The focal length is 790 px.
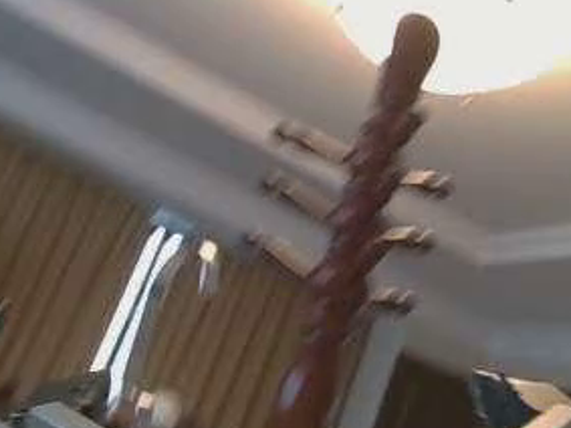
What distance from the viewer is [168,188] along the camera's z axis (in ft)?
14.48

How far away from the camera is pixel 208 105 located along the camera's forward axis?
143.95 inches

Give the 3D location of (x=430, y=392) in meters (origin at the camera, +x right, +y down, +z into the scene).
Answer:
(0.916, 1.130, 5.059)

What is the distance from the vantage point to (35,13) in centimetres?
334.6

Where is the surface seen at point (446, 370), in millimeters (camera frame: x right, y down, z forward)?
(1030, 1001, 5119)

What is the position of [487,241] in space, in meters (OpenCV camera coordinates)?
(1.074, 0.144, 4.269)

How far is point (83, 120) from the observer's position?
4281 mm

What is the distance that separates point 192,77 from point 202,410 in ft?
7.35

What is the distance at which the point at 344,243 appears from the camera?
1.06 meters

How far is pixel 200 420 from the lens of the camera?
4908mm

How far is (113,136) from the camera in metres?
4.34

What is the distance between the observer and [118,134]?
14.260 ft

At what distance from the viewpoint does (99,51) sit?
345.9 cm
